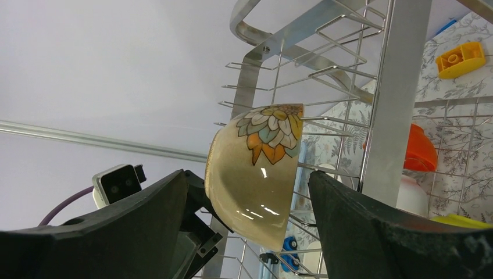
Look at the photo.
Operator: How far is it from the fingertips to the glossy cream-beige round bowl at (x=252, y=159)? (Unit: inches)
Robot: 0.4 inches away.
